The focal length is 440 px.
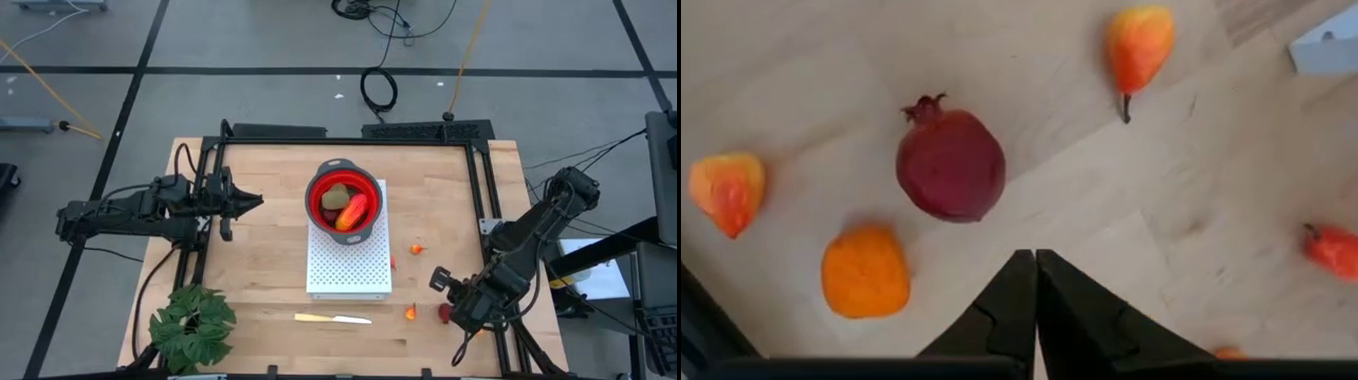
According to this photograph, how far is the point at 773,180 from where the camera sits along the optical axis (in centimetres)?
19.6

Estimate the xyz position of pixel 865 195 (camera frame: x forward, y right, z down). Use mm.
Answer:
(205, -74, 3)

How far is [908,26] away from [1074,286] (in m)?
0.16

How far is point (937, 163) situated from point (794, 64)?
3.29 inches

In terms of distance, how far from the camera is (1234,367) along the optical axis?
3.5 cm

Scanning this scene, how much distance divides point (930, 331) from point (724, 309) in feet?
0.33

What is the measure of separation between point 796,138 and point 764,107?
0.02m

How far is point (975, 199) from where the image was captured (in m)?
0.18

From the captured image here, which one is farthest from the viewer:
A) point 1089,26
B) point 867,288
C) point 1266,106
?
point 1266,106

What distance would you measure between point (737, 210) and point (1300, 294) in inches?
11.62

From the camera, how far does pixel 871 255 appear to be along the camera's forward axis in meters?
0.19

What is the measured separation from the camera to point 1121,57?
0.19 meters

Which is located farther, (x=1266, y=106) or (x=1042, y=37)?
(x=1266, y=106)

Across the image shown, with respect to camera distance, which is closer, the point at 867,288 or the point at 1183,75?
the point at 867,288

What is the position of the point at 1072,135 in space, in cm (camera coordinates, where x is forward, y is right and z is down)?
(21.6, 2.5, -2.7)

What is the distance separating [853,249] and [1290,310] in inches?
9.53

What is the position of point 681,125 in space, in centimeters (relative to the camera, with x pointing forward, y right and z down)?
(18.5, -15.1, -2.9)

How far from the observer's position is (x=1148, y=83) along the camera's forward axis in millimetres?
218

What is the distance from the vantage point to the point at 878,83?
0.643 ft

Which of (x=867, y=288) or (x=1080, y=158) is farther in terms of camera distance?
(x=1080, y=158)

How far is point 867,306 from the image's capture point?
18.7cm

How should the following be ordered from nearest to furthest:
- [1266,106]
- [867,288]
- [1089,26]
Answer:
[867,288], [1089,26], [1266,106]

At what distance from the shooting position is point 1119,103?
0.22 metres
